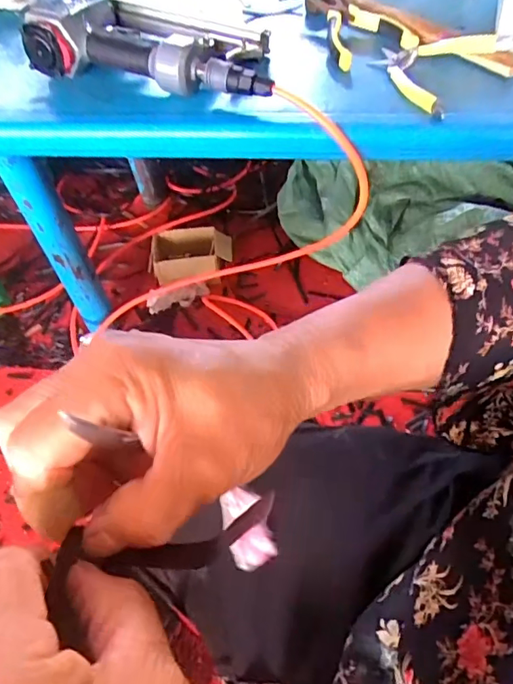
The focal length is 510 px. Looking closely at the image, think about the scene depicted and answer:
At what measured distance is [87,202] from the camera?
1374mm

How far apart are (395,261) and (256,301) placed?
0.294 metres

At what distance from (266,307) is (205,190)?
40.3 centimetres

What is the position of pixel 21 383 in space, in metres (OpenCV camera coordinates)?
(-0.442, 0.078, 0.938)

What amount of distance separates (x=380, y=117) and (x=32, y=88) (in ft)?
1.337

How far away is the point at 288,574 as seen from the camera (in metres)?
0.329

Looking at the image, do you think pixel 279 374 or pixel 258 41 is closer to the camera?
pixel 279 374

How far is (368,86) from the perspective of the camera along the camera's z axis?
58.8 centimetres

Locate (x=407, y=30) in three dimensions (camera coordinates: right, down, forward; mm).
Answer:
(178, -368, 617)

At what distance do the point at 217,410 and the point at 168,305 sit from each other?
92.5cm

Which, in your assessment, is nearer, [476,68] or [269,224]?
[476,68]

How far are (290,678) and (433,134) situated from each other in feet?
1.624

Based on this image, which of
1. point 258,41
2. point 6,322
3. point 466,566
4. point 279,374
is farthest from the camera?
point 6,322

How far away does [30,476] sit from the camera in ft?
0.492

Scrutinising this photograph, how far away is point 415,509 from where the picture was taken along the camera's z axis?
34.0 centimetres

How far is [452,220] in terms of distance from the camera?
0.974 metres

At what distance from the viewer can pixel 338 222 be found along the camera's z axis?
1.060 metres

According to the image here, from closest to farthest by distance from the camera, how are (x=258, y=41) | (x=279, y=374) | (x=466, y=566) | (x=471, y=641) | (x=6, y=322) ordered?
(x=279, y=374) < (x=471, y=641) < (x=466, y=566) < (x=258, y=41) < (x=6, y=322)

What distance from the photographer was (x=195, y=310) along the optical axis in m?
1.049

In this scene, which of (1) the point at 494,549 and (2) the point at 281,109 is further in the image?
(2) the point at 281,109

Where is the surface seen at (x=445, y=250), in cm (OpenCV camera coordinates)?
(9.3, -4.5, 25.2)

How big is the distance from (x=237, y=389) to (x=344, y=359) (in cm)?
5.5

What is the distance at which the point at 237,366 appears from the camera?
0.575 ft
